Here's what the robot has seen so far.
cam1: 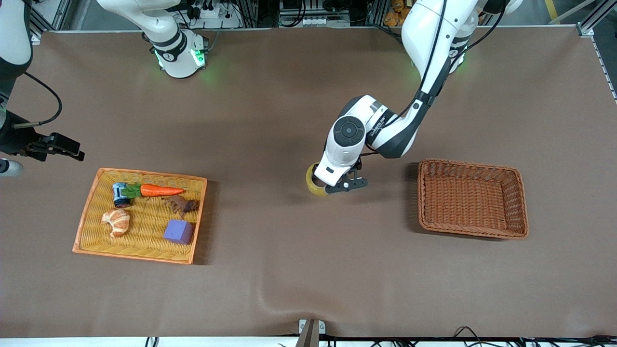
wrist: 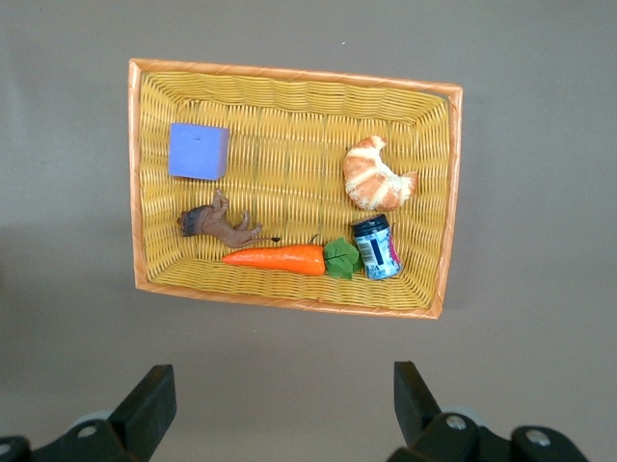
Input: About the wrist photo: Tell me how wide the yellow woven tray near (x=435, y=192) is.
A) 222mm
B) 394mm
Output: B
